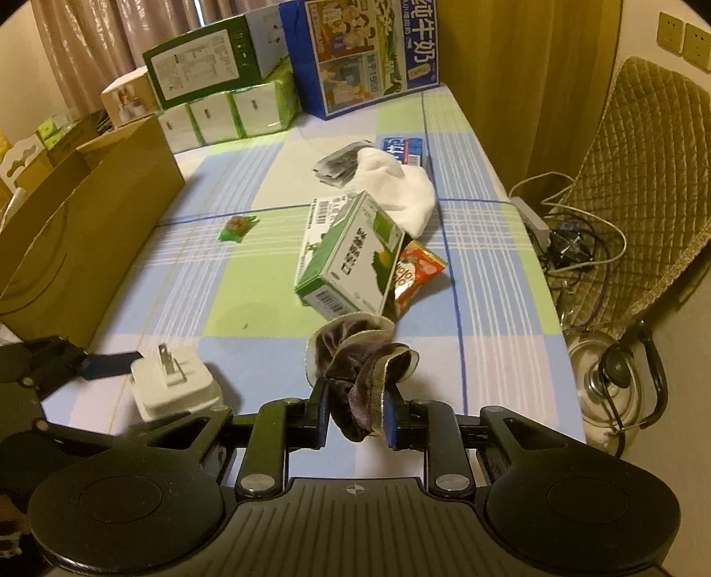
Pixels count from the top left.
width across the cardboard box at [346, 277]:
6 cm
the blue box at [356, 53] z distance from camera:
44 cm
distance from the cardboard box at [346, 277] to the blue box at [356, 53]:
46 cm
